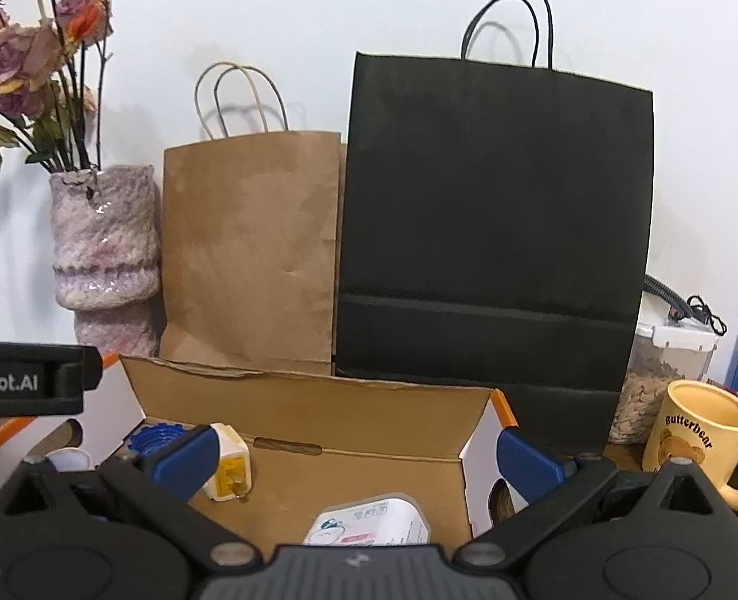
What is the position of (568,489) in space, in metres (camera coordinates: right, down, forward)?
(0.040, 0.037, 0.072)

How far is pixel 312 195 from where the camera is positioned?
38.4cm

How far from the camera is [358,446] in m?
0.34

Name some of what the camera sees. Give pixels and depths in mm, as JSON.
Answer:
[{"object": "yellow mug", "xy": [703, 442], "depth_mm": 246}, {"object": "white printed pack", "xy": [368, 522], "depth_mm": 189}]

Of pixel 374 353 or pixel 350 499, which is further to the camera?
pixel 374 353

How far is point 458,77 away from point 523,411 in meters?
0.28

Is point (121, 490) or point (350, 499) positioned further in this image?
point (350, 499)

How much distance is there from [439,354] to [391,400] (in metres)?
0.06

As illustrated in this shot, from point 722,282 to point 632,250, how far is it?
0.25 meters

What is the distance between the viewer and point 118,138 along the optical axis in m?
0.45

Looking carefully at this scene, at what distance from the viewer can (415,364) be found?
34.9cm

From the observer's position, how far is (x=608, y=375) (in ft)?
1.06

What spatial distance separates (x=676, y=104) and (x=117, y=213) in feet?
2.05

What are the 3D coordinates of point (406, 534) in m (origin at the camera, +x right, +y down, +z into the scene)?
(0.019, 0.113, 0.183)

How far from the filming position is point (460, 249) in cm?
32.6

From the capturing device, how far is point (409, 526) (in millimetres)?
190

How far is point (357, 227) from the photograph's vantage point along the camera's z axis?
0.33 meters

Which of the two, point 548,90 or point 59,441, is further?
point 548,90
